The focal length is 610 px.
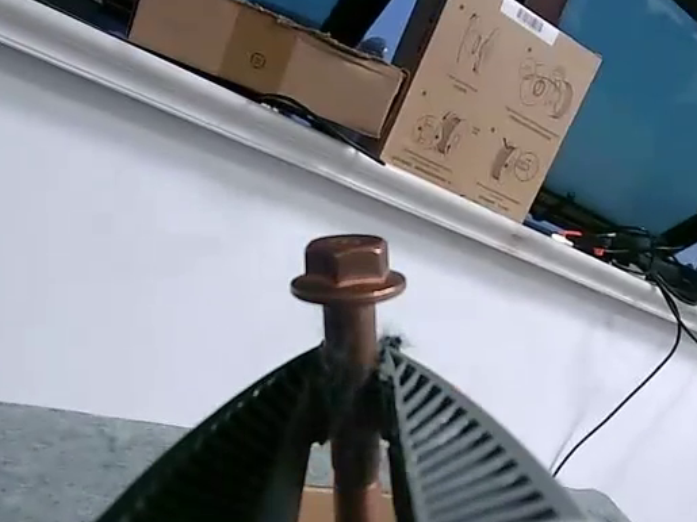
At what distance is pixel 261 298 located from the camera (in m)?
0.508

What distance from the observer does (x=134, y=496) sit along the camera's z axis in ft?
0.294

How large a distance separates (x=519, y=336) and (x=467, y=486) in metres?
0.575

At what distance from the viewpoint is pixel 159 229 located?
0.456 meters

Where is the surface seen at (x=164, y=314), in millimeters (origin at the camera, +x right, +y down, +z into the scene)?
(-144, 42, 477)

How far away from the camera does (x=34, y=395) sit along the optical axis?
17.82 inches

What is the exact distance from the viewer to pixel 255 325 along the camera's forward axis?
51.2cm

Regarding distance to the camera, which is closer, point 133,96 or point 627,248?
point 133,96

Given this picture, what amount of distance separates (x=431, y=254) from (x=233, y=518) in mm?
488

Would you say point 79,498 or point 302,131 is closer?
point 79,498

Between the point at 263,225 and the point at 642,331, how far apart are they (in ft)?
1.591

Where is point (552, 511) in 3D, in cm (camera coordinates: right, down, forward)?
(2.8, 3.4, 8.3)

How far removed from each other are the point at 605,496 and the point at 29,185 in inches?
28.56

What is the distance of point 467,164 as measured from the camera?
1.880 feet

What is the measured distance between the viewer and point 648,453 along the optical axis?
0.769 metres

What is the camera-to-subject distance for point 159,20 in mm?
398

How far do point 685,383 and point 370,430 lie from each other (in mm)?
771

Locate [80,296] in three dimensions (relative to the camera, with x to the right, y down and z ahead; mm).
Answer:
(-195, 26, 447)

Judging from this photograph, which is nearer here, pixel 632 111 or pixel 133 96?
pixel 133 96

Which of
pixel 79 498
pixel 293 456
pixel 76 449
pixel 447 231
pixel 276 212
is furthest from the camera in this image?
pixel 447 231

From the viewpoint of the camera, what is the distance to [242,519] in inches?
3.43

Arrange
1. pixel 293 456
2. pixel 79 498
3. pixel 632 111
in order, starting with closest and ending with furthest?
pixel 293 456, pixel 79 498, pixel 632 111

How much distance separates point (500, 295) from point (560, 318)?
0.305 ft
